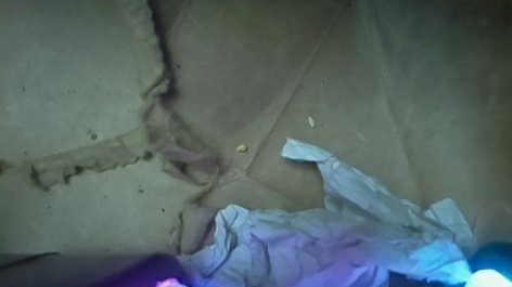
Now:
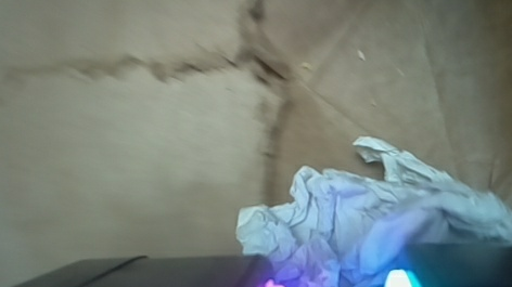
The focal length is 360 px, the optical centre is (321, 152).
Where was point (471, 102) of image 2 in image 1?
[442, 166]
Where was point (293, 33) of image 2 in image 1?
[224, 106]
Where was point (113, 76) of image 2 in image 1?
out of view
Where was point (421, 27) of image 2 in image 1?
[381, 80]
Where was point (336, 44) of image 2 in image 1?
[280, 113]
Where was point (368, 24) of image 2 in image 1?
[317, 82]
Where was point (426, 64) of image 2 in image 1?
[389, 123]
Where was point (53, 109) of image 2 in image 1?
out of view
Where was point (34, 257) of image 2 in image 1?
out of view
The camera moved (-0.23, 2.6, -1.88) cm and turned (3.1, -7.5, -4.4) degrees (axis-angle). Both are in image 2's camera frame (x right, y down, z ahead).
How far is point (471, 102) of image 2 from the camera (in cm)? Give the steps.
In image 1: (442, 166)
Lens distortion: small
Without the rotation = (442, 166) rotated by (-3.1, 7.5, 4.4) degrees = (496, 199)
Disparity in y = 199 - 102 = 97 px
Pixels from centre = 199 - 152 = 47 px
Depth = (focal length × move down - pixels from centre × move ahead) / disparity = (360 × 2.6 - 47 × (-1.88)) / 97 = (936 - (-88.36)) / 97 = 1024.36 / 97 = 10.6 cm
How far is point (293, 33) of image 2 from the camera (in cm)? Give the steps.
In image 1: (224, 106)
Lens distortion: small
Without the rotation = (224, 106) rotated by (-3.1, 7.5, 4.4) degrees = (276, 121)
Disparity in y = 121 - 33 = 88 px
Pixels from centre = 121 - 152 = -31 px
Depth = (focal length × move down - pixels from centre × move ahead) / disparity = (360 × 2.6 - (-31) × (-1.88)) / 88 = (936 - 58.28) / 88 = 877.72 / 88 = 10.0 cm
